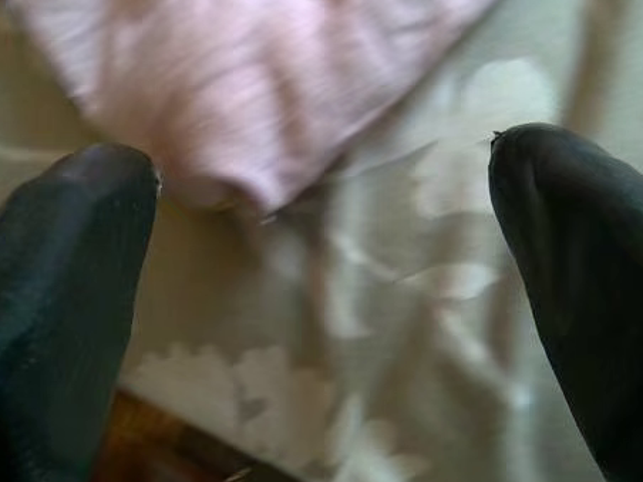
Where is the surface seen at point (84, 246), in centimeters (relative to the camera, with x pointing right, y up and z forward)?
(-2.7, -0.1, 6.4)

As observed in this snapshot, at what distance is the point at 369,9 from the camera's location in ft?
0.35

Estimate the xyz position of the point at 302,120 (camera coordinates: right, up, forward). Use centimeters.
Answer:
(-0.4, 2.2, 10.4)

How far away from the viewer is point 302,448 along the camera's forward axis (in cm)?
15.3

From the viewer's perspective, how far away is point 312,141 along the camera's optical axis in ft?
0.34

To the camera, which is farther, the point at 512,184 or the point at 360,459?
the point at 360,459

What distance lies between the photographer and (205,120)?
0.10 m

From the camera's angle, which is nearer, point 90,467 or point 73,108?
point 90,467

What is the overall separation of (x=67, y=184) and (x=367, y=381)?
0.09 metres

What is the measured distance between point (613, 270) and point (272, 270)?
8.6cm

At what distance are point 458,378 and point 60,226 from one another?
0.336 feet

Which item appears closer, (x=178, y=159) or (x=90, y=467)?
(x=90, y=467)

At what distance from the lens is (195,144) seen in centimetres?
10.5

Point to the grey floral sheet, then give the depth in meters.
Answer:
(438, 329), 0.136 meters

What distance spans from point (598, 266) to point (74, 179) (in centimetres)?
6.6

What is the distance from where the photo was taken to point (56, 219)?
0.06m

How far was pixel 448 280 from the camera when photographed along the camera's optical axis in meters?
0.13

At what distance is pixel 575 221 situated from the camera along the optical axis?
0.235 feet
